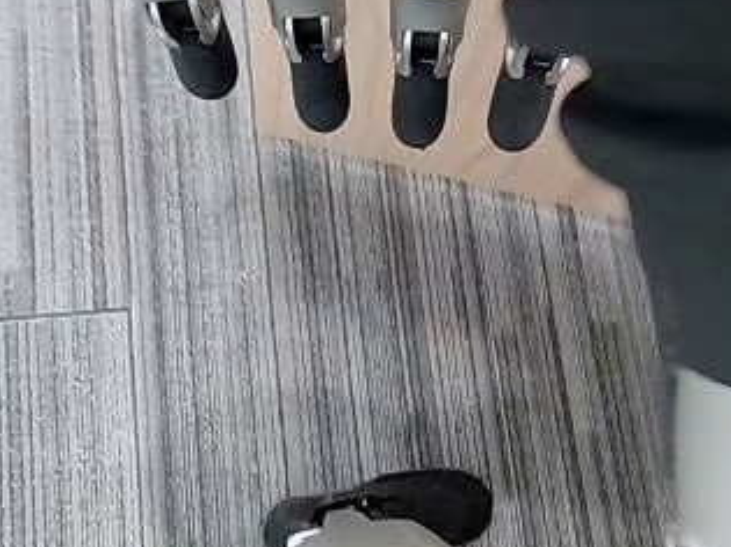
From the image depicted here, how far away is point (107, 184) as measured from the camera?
2.078 ft

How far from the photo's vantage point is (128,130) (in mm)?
647

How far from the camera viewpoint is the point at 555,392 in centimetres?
64.4

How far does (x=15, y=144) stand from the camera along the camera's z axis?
63.1 centimetres

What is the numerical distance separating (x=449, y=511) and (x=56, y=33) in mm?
537

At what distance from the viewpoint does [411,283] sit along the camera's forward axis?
2.126 ft

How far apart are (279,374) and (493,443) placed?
0.194 m

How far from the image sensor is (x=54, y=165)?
2.071ft

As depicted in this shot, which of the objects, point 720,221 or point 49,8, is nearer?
point 720,221

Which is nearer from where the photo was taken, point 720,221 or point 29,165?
point 720,221

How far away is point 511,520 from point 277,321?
263 millimetres

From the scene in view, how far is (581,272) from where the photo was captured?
2.216 ft

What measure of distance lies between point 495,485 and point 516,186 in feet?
0.849

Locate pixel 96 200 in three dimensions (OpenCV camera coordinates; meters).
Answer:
(-0.231, -0.062, 0.629)

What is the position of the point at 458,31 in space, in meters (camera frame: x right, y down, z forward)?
(0.019, -0.051, 0.156)

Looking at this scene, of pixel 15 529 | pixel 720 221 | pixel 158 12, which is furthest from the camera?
pixel 15 529

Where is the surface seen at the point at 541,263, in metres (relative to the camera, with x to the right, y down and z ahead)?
(0.163, -0.009, 0.672)

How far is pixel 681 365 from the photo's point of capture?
0.231 feet

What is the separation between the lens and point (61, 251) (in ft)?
2.015

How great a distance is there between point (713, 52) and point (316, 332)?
0.581 m

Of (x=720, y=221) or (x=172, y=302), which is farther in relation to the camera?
(x=172, y=302)

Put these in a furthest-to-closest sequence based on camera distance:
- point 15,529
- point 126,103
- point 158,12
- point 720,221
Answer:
point 126,103 → point 15,529 → point 158,12 → point 720,221

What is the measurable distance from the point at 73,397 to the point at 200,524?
0.146 meters
